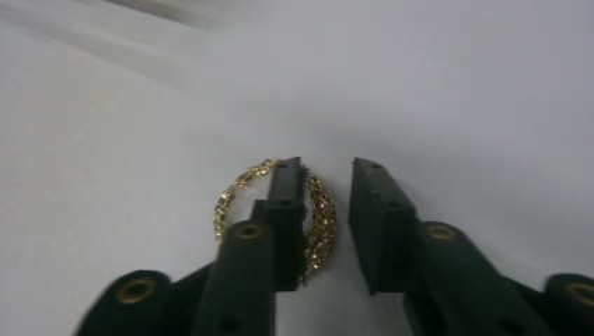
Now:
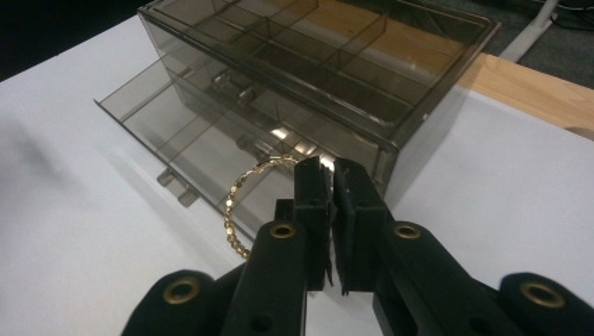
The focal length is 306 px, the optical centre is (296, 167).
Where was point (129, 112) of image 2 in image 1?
out of view
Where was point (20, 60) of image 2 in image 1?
out of view
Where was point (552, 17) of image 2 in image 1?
out of view
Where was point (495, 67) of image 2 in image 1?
out of view
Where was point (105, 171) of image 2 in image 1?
out of view
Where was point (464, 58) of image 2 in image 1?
out of view
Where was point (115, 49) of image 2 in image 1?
out of view
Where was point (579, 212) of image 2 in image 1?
out of view
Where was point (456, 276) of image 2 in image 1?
on the gripper
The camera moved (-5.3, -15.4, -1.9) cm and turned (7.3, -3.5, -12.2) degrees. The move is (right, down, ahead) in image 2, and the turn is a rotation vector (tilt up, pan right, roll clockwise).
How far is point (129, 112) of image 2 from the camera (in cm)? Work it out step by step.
Same point in image 1: out of view, so can't triangulate
Depth ≈ 26.9 cm
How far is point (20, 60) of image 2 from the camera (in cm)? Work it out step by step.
Same point in image 1: out of view, so can't triangulate
Depth ≈ 41.1 cm
